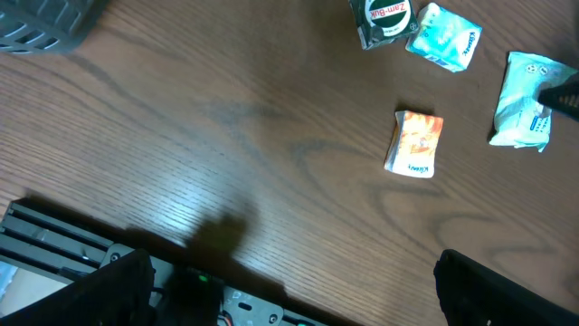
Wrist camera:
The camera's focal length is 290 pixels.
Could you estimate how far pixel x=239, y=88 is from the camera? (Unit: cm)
~33.2 cm.
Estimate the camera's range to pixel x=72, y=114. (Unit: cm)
~30.6 cm.
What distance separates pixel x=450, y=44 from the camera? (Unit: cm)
~33.9 cm.
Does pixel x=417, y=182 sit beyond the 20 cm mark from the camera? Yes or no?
Yes.
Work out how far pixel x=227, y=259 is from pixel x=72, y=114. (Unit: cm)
~22.9 cm.
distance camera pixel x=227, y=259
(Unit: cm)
~34.4 cm.
